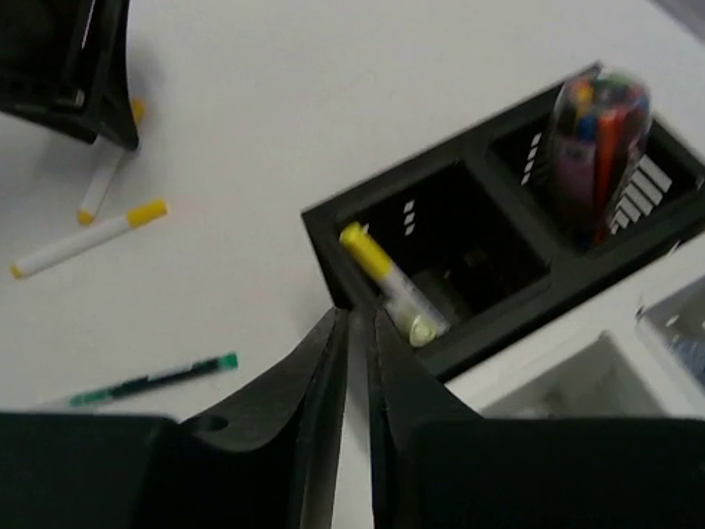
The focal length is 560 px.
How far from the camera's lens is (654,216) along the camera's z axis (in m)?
0.259

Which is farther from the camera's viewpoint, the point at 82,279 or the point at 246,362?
the point at 82,279

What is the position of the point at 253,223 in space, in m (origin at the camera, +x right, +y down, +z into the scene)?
(-0.076, -0.032, 0.437)

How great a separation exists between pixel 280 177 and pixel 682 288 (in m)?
0.305

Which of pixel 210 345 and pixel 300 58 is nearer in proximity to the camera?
pixel 210 345

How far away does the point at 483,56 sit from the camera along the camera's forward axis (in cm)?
49.0

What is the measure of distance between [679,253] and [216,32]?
45.9 cm

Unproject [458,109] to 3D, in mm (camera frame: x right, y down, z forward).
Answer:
(89, -129, 466)

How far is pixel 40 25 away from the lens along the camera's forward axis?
36.4 cm

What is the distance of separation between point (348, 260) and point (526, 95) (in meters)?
0.285

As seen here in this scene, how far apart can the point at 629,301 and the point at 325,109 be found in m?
0.317

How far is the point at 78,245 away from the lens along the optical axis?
1.443 ft

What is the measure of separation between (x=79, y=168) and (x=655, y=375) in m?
0.455

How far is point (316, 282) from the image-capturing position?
0.408 m

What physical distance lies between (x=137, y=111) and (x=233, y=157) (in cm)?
10.8

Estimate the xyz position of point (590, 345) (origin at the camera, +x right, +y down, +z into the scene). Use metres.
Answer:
(0.103, 0.035, 0.237)

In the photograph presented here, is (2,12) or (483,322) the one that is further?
(2,12)

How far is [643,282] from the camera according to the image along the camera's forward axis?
0.805 feet

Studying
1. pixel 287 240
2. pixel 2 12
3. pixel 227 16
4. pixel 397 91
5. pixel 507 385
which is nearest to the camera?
pixel 507 385

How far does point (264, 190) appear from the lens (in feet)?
1.475

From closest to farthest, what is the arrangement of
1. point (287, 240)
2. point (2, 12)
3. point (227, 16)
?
point (2, 12)
point (287, 240)
point (227, 16)

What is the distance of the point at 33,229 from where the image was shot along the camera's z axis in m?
0.458

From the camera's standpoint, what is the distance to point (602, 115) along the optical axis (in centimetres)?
25.7
